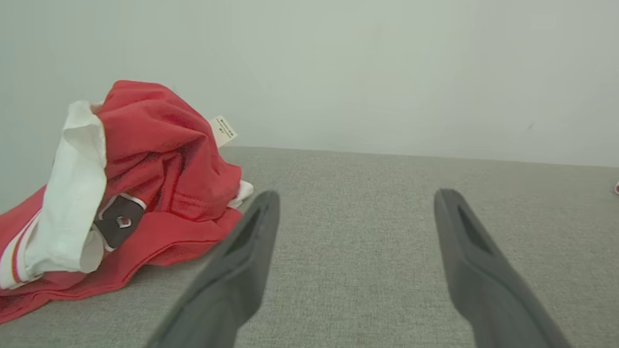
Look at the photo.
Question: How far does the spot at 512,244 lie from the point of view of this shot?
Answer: It's roughly 30.0 cm from the lens.

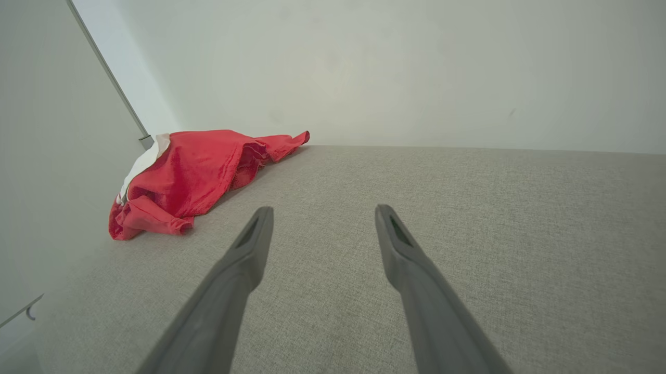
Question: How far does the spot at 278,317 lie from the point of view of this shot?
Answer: It's roughly 19.6 cm from the lens.

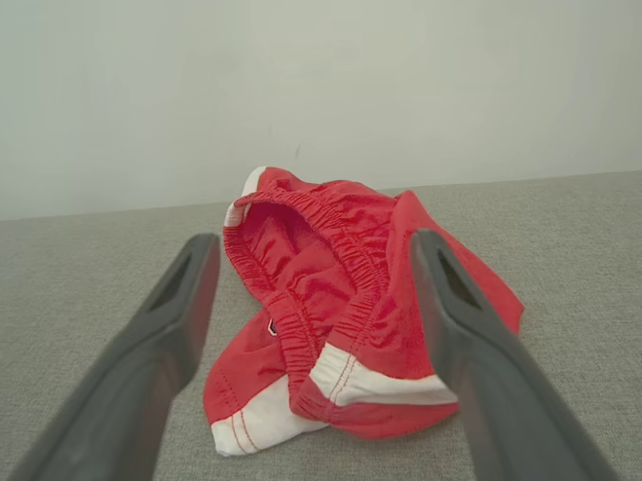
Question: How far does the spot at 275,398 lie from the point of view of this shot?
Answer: It's roughly 23.3 cm from the lens.

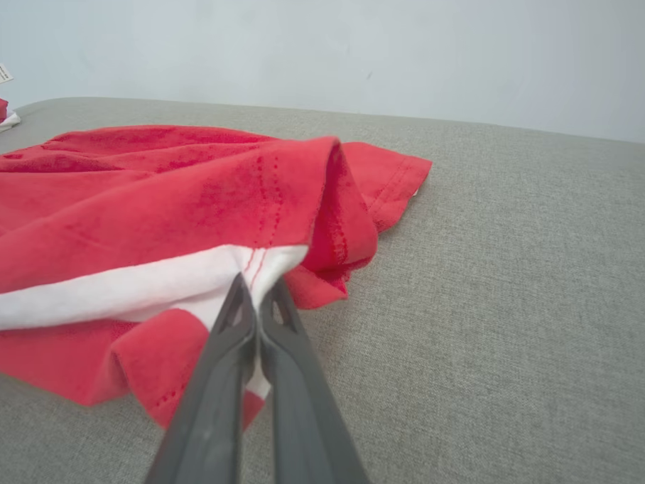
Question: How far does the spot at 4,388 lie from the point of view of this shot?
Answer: It's roughly 14.9 cm from the lens.

